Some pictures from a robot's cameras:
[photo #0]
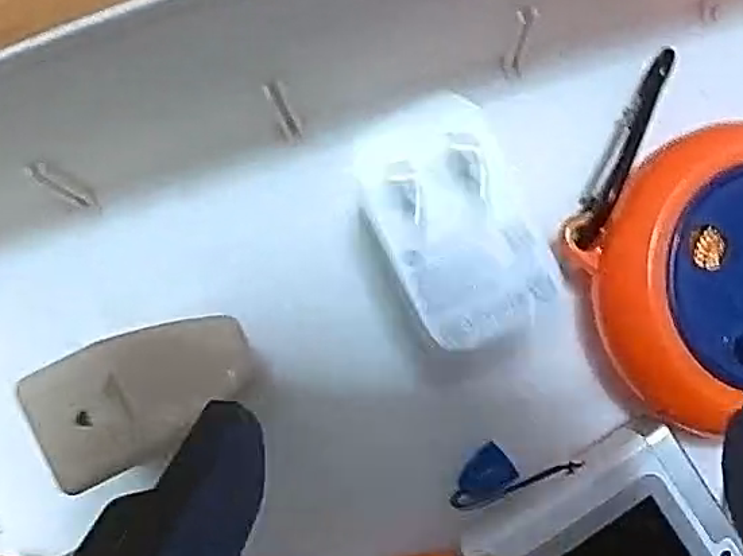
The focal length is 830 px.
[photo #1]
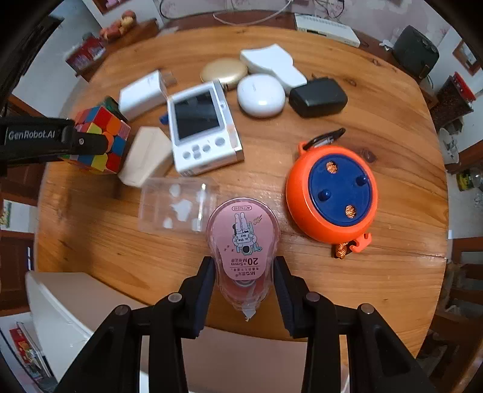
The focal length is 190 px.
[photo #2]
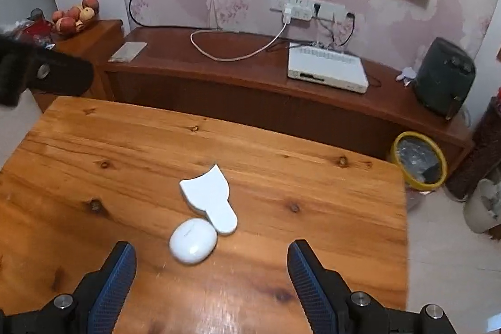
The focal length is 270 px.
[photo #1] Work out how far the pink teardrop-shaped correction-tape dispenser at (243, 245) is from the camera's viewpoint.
The depth is 114mm.
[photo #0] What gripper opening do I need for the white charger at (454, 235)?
Maybe 37mm.
